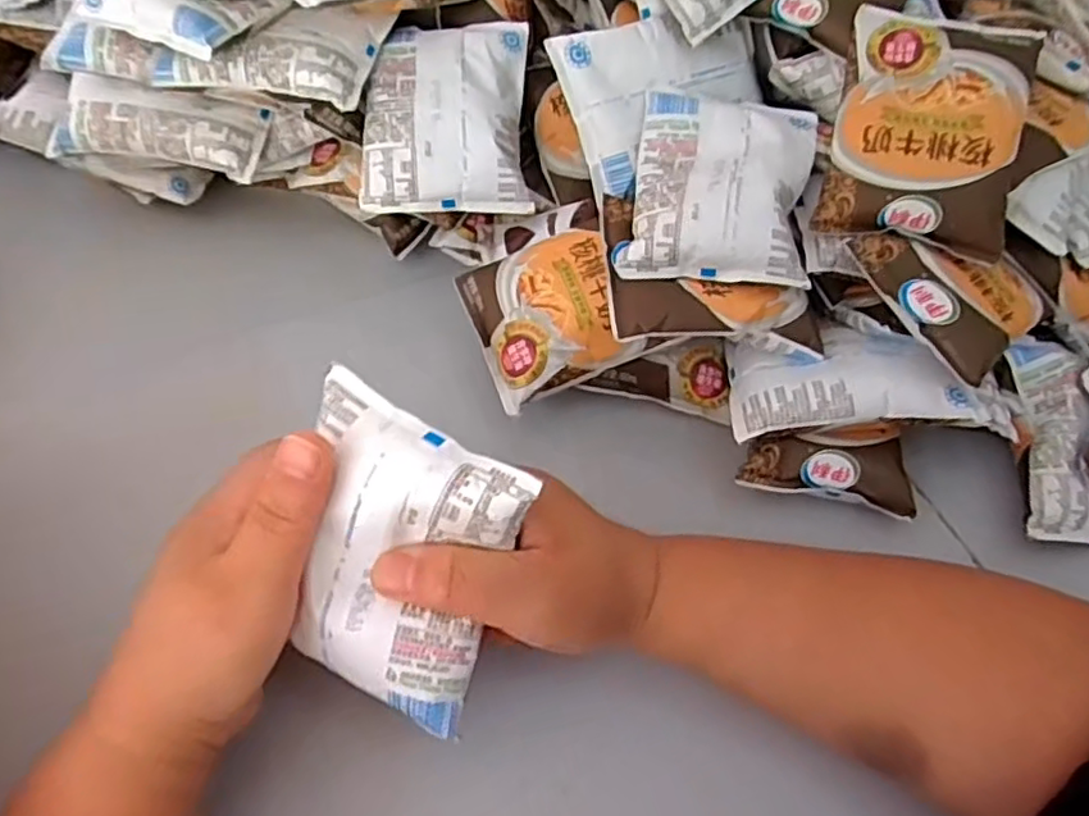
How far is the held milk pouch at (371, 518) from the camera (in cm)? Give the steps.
Endpoints: (337, 363), (448, 739)
Real span ~ 14.9 cm
Span in pixels = sqrt((448 - 337)**2 + (739 - 363)**2) = 392 px
Focal length ~ 760 px
Distance from the camera = focal length * real span / span in pixels = 760 * 14.9 / 392 = 28.9 cm
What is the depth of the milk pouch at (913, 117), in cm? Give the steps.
Endpoints: (954, 20), (911, 238)
Real span ~ 11.9 cm
Span in pixels = sqrt((954 - 911)**2 + (238 - 20)**2) = 222 px
Distance from the camera = focal length * real span / span in pixels = 760 * 11.9 / 222 = 40.7 cm
